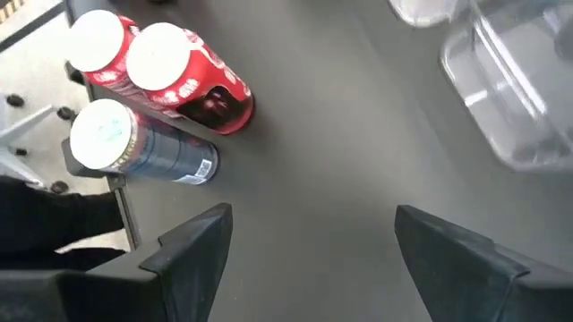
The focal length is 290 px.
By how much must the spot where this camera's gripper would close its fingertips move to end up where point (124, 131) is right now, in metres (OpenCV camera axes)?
(-0.129, -0.041, 0.101)

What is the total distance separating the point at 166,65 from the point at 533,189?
12.81 inches

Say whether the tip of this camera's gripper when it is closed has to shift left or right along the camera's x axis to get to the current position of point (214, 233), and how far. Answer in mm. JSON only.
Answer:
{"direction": "left", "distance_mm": 32}

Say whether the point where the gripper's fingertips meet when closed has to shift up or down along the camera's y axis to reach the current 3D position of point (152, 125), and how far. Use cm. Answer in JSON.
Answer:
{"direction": "up", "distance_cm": 4.9}

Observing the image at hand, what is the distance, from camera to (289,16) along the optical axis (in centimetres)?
34.0

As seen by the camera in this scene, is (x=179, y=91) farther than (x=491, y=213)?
No

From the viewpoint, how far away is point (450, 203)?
269 millimetres

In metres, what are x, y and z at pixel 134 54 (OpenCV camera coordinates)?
(-0.122, -0.087, 0.231)

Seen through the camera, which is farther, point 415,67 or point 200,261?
point 415,67

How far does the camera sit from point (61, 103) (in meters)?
1.487

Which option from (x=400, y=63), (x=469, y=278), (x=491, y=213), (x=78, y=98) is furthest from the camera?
(x=78, y=98)

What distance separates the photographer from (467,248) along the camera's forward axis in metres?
0.071

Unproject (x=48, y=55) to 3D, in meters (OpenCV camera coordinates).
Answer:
(-1.296, -0.588, 1.566)

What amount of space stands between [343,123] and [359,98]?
31 millimetres

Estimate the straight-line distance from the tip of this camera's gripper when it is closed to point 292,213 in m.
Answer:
0.201

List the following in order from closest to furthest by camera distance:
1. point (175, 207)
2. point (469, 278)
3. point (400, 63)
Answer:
point (469, 278)
point (400, 63)
point (175, 207)

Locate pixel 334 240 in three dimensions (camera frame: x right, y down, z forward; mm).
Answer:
(47, 77, 292)

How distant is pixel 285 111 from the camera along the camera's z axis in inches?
12.78

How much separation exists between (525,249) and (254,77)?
0.313 meters

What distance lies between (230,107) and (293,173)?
0.307 feet

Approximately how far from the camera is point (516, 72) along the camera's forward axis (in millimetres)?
175

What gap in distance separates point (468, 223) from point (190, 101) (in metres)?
0.267

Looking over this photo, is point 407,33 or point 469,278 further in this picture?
point 407,33

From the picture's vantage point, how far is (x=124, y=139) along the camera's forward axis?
20.9cm

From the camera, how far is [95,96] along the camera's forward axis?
0.400 metres

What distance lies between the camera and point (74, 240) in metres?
1.021

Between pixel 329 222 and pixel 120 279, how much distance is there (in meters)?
0.262
